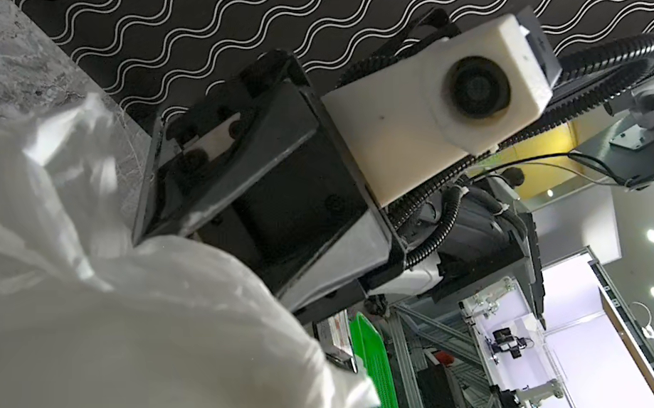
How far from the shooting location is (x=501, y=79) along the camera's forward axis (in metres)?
0.15

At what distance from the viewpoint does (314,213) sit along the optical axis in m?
0.19

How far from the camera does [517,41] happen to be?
14.9cm

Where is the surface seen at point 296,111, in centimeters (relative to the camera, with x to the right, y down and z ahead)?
(-1.1, -3.1, 16.7)

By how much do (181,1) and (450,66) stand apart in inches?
19.07

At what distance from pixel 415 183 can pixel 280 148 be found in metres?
0.06

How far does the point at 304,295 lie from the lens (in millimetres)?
161

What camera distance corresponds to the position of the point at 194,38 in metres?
0.59

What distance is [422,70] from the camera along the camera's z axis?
0.17m

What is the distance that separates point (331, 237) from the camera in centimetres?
16.8

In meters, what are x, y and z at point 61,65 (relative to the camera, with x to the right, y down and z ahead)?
(-0.293, -0.143, 0.516)

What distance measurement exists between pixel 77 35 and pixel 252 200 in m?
0.51

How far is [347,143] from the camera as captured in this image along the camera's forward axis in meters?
0.19

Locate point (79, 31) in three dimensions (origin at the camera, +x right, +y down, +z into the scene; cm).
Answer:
(-30.2, -19.7, 57.0)

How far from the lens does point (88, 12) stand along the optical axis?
55.6 centimetres
